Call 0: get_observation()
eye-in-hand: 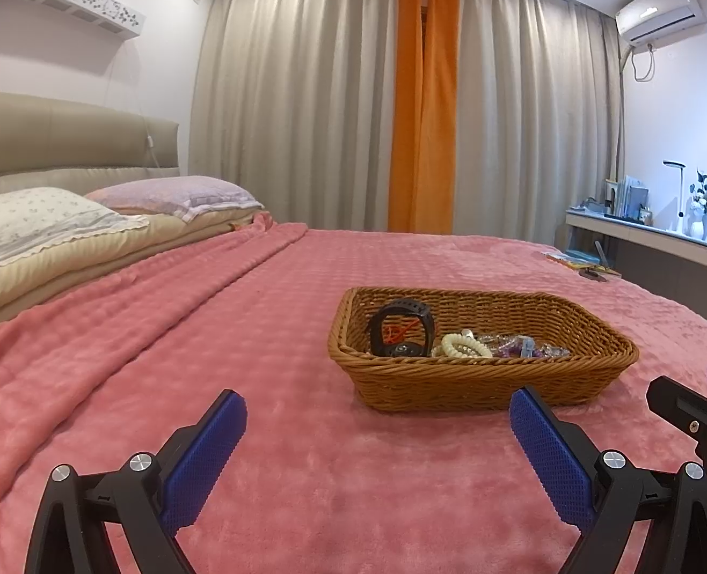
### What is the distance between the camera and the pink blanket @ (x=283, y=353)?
Approx. 35.8 centimeters.

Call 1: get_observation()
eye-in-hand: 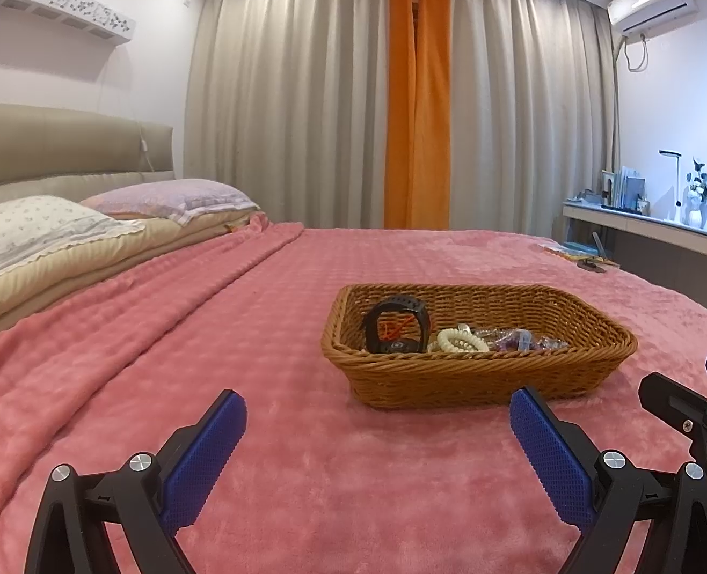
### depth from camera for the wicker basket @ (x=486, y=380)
Approx. 23.1 centimeters.

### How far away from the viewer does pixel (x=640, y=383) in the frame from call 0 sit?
Approx. 25.9 centimeters.

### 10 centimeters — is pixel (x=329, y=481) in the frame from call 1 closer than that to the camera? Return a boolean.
False

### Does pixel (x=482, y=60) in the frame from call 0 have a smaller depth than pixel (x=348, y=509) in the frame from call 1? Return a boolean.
False

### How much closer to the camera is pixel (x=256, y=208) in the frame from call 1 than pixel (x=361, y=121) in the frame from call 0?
41.4 centimeters.

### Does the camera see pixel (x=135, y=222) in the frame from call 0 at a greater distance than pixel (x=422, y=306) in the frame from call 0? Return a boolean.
True

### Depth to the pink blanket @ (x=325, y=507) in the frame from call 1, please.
Approx. 16.3 centimeters.

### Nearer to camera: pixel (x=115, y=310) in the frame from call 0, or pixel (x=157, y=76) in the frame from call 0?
Pixel (x=115, y=310) in the frame from call 0.

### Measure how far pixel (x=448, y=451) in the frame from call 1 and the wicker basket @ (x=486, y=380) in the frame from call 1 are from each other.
Approx. 6.3 centimeters.

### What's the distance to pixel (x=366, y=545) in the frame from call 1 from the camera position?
Approx. 13.6 centimeters.

